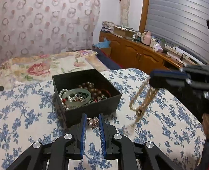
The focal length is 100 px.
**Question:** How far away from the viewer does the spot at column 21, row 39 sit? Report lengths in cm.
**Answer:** 128.3 cm.

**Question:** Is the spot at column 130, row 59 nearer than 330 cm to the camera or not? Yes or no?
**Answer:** Yes.

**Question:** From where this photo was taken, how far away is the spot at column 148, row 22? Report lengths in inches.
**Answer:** 63.8 in.

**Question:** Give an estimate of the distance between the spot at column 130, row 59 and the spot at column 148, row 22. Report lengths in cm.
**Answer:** 90.5 cm.

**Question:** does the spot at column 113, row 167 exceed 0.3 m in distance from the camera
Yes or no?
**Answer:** No.

